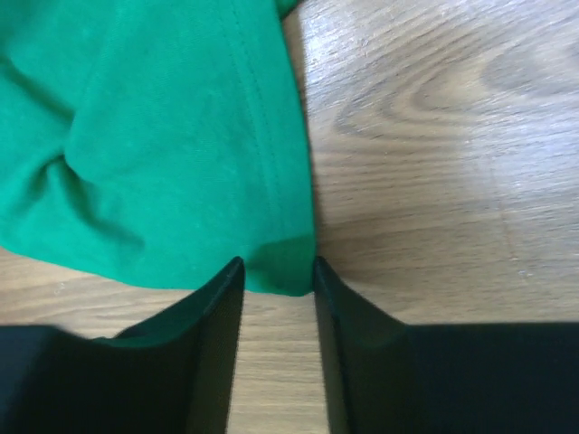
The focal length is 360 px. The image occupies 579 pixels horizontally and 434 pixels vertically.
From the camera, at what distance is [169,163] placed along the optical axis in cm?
15.3

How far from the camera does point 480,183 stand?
11.6 cm

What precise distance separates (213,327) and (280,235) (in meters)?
0.063

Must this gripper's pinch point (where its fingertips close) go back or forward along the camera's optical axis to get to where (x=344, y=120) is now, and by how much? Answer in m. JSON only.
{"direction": "back", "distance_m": 0.025}

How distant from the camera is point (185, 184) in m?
0.155

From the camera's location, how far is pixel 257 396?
0.665 ft

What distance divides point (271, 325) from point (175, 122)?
10.4cm

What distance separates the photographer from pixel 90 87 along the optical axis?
0.147m

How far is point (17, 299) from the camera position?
0.851 ft

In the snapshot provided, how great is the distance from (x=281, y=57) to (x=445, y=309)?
0.368 ft

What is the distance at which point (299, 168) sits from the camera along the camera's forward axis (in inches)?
5.29

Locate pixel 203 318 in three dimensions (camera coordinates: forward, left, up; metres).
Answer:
(0.086, 0.022, -0.024)

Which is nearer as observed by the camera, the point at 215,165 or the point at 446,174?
the point at 446,174

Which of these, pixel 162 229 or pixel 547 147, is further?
pixel 162 229

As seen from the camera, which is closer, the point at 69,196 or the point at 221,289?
the point at 221,289

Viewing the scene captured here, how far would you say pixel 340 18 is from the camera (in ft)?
0.365

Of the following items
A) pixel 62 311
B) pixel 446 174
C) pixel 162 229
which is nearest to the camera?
pixel 446 174

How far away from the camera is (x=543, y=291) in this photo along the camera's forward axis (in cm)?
12.2

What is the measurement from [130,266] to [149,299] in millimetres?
28

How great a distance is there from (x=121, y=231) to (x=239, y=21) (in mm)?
117

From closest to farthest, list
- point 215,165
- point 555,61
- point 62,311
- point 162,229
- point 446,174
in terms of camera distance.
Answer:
point 555,61
point 446,174
point 215,165
point 162,229
point 62,311

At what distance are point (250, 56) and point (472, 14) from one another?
6.9 centimetres

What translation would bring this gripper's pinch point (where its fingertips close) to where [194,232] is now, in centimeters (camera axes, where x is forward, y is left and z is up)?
(1.5, 3.9, 1.3)

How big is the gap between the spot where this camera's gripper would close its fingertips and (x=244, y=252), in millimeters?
18

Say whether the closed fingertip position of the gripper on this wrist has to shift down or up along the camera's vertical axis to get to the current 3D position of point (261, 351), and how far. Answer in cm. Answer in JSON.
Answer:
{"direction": "down", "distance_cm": 5.0}

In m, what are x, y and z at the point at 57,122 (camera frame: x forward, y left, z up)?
(0.165, 0.110, 0.045)

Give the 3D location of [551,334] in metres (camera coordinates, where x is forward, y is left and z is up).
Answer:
(0.034, -0.025, -0.011)
